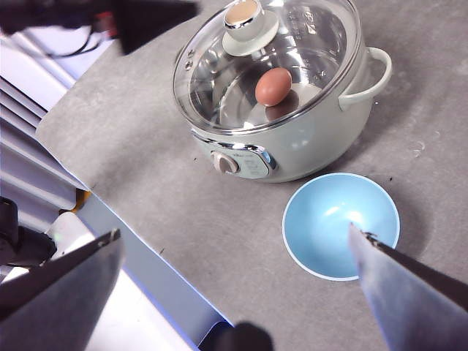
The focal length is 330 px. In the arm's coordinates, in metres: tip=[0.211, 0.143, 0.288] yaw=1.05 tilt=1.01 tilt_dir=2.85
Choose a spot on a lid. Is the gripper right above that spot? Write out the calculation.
Lid: at (314, 43)
Going straight down, the gripper lands at: (327, 339)
Offset right in the image ~ 0.045 m (measured in the arm's xy plane; from this camera angle, the point appears left of the landing spot)
Offset up in the image ~ 0.350 m
Image right, in the arm's axes = (cos(yaw), sin(yaw)) = (cos(1.05), sin(1.05)) = (0.498, 0.867)
Image up, in the arm's axes = (-sin(yaw), cos(yaw)) = (-0.867, 0.498)
Move = offset right * image right + offset up * image up = 0.045 * (0.498, 0.867) + 0.350 * (-0.867, 0.498) = (-0.281, 0.213) m
Target = tip + move = (0.211, 0.143) + (-0.281, 0.213) = (-0.070, 0.356) m
Length of the move = sqrt((-0.281)**2 + 0.213**2) = 0.353 m
Lined up (within 0.02 m)? 0.353 >= 0.02, so no
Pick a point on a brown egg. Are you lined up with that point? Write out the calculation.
Brown egg: at (273, 85)
Going straight down, the gripper lands at: (327, 339)
Offset right in the image ~ -0.016 m
Offset up in the image ~ 0.293 m
Image right, in the arm's axes = (cos(yaw), sin(yaw)) = (cos(1.05), sin(1.05)) = (0.498, 0.867)
Image up, in the arm's axes = (-sin(yaw), cos(yaw)) = (-0.867, 0.498)
Move = offset right * image right + offset up * image up = -0.016 * (0.498, 0.867) + 0.293 * (-0.867, 0.498) = (-0.262, 0.132) m
Target = tip + move = (0.211, 0.143) + (-0.262, 0.132) = (-0.051, 0.275) m
Length of the move = sqrt((-0.262)**2 + 0.132**2) = 0.293 m
Lined up (within 0.02 m)? 0.293 >= 0.02, so no
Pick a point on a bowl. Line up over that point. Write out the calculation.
Bowl: at (335, 200)
Going straight down, the gripper lands at: (327, 339)
Offset right in the image ~ 0.034 m
Offset up in the image ~ 0.143 m
Image right, in the arm's axes = (cos(yaw), sin(yaw)) = (cos(1.05), sin(1.05)) = (0.498, 0.867)
Image up, in the arm's axes = (-sin(yaw), cos(yaw)) = (-0.867, 0.498)
Move = offset right * image right + offset up * image up = 0.034 * (0.498, 0.867) + 0.143 * (-0.867, 0.498) = (-0.107, 0.101) m
Target = tip + move = (0.211, 0.143) + (-0.107, 0.101) = (0.104, 0.244) m
Length of the move = sqrt((-0.107)**2 + 0.101**2) = 0.147 m
Lined up before the move (within 0.02 m)? 0.147 >= 0.02, so no
